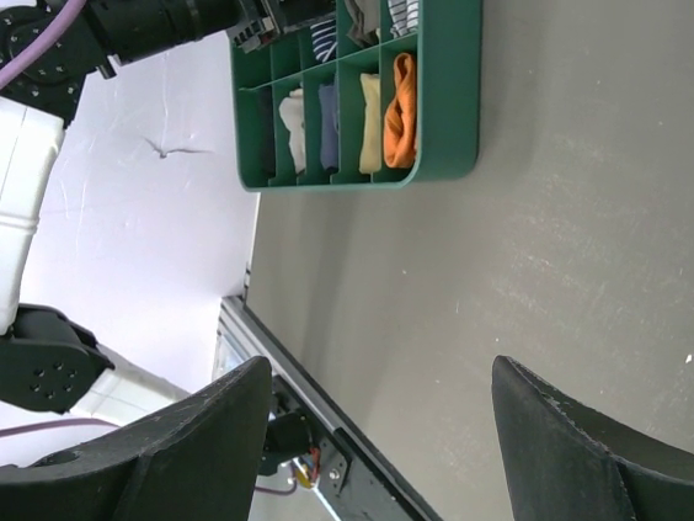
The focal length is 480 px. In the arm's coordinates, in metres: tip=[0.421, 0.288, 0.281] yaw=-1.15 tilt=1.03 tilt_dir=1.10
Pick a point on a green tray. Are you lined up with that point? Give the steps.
Green tray: pixel (447, 42)
Spot straight below the gripper: (662, 292)
Gap right in the image ~ -0.149 m
Gap up in the image ~ 0.184 m
Image right, in the arm's axes = (cos(yaw), sin(yaw)) = (cos(-1.15), sin(-1.15)) = (0.408, -0.913)
Image up, in the arm's axes = (-sin(yaw), cos(yaw)) = (0.913, 0.408)
Move = gap right * image right + gap up * image up = -0.149 * (0.408, -0.913) + 0.184 * (0.913, 0.408) = (0.107, 0.211) m
Target = tip + move = (0.421, 0.288) + (0.107, 0.211) = (0.528, 0.499) m
Distance to move = sqrt(0.107**2 + 0.211**2) = 0.237 m
Lined up (within 0.02 m)? 0.237 >= 0.02, so no
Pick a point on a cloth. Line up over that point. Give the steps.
Cloth: pixel (402, 110)
Spot straight below the gripper: (662, 292)
Gap right in the image ~ -0.187 m
Gap up in the image ~ 0.138 m
Image right, in the arm's axes = (cos(yaw), sin(yaw)) = (cos(-1.15), sin(-1.15)) = (0.408, -0.913)
Image up, in the arm's axes = (-sin(yaw), cos(yaw)) = (0.913, 0.408)
Move = gap right * image right + gap up * image up = -0.187 * (0.408, -0.913) + 0.138 * (0.913, 0.408) = (0.050, 0.227) m
Target = tip + move = (0.421, 0.288) + (0.050, 0.227) = (0.471, 0.515) m
Distance to move = sqrt(0.050**2 + 0.227**2) = 0.232 m
Lined up already (within 0.02 m)? 0.232 >= 0.02, so no
